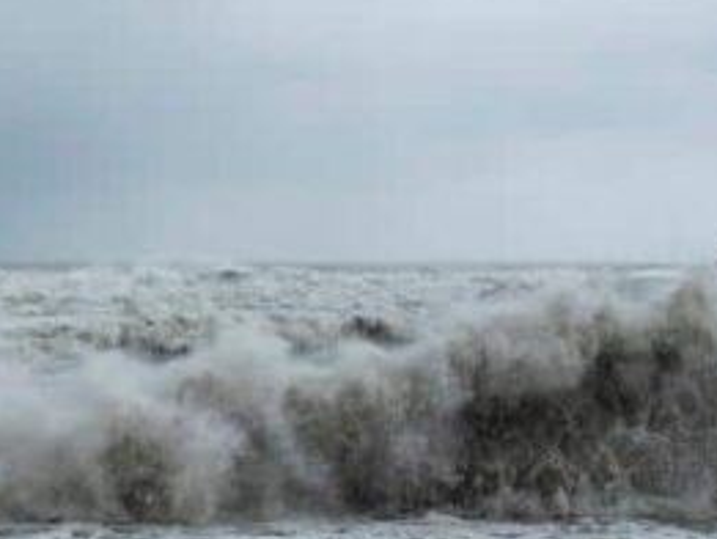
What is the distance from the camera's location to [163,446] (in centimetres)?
2034

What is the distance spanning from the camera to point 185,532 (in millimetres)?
18803

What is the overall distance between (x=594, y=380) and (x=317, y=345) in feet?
30.1

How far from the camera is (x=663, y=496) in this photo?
21528 mm

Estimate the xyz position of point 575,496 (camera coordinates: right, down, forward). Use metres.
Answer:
(2.76, 2.94, 21.28)

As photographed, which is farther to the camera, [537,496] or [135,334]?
[135,334]

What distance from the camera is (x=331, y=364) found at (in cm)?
2329

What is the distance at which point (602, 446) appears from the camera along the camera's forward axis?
22.3m

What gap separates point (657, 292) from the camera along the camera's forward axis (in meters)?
25.0

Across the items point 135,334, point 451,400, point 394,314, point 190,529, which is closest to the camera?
point 190,529

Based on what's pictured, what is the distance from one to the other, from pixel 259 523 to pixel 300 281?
120 feet

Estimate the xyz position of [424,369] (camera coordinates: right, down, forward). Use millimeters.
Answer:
(899, 1413, 22780)

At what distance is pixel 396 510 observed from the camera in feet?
68.6

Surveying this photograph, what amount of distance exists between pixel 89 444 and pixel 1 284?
3075 cm

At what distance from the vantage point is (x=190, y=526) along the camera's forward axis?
760 inches

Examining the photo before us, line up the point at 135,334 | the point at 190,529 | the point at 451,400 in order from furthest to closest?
the point at 135,334 → the point at 451,400 → the point at 190,529

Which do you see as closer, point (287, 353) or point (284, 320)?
point (287, 353)

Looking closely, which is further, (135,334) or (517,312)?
(135,334)

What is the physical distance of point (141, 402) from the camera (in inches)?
823

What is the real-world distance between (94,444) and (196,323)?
14.6 meters

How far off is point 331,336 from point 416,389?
9.99m

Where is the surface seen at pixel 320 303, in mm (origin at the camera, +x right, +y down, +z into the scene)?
(-1140, 1002, 46505)

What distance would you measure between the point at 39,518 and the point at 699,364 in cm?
995
